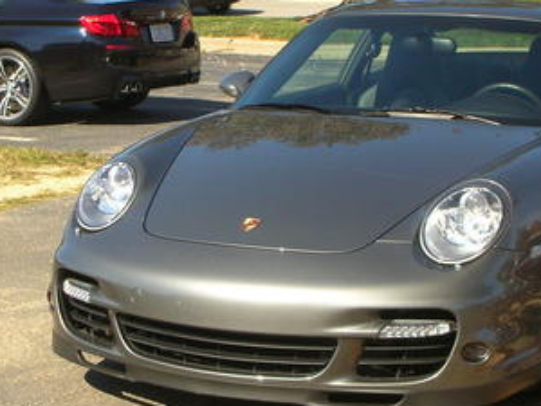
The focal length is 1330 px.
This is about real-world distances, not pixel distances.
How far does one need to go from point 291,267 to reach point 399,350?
17.6 inches

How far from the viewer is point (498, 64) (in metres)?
5.90

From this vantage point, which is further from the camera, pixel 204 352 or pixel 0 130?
pixel 0 130

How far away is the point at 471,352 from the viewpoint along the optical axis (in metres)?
4.45

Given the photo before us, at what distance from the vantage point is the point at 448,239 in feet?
15.1

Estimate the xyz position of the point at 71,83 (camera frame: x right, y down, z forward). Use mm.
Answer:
(-1867, -1117, 12369)

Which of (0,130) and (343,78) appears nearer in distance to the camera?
(343,78)

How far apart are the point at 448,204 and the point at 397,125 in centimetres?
88

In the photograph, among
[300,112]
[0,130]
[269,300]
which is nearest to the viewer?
[269,300]

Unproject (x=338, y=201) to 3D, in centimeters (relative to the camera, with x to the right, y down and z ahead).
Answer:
(24, -1, 479)

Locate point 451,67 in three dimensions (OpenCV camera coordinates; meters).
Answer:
(0.80, -0.60, 5.94)

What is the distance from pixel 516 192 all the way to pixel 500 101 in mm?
985

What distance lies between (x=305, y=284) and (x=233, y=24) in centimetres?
1932

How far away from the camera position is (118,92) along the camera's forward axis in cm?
1241

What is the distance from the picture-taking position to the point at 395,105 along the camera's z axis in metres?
5.83

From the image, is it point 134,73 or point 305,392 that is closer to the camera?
point 305,392

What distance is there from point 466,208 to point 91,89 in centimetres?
808

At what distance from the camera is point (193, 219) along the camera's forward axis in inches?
189

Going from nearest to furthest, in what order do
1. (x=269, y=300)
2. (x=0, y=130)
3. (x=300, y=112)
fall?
(x=269, y=300) → (x=300, y=112) → (x=0, y=130)

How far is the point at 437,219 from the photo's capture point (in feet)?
15.3

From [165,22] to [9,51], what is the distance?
1.52 m

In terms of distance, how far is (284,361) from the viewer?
14.6ft

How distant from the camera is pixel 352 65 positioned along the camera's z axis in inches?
239
